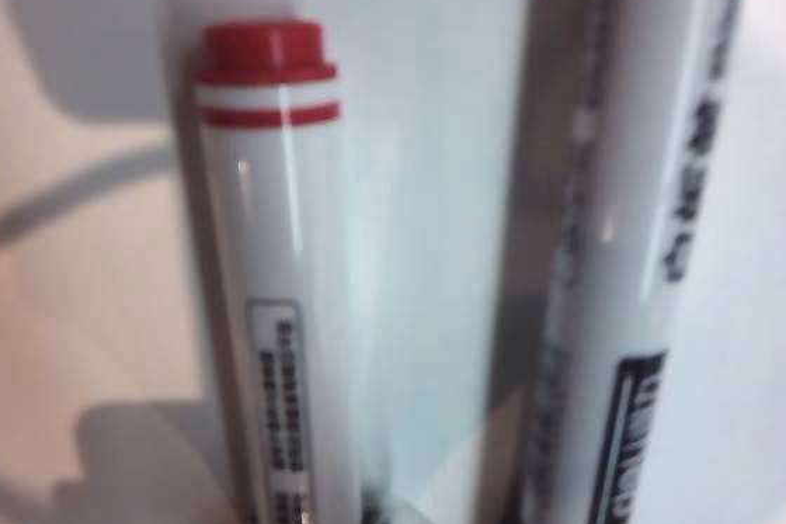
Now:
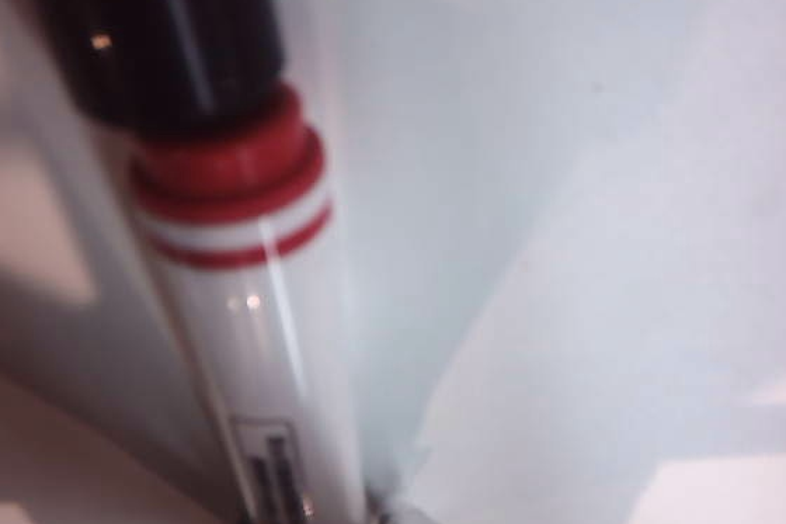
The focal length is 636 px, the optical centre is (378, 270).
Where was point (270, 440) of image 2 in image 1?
moved
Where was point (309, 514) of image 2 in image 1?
moved
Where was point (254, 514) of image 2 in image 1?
on the gripper
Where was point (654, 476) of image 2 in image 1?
out of view
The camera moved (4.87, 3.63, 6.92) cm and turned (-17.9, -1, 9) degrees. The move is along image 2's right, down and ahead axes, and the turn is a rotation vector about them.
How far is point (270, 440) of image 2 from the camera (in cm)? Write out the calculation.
In image 1: it moved, so can't triangulate
Depth ~ 7.0 cm
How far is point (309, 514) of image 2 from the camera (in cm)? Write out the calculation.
In image 1: it moved, so can't triangulate
Depth ~ 7.8 cm
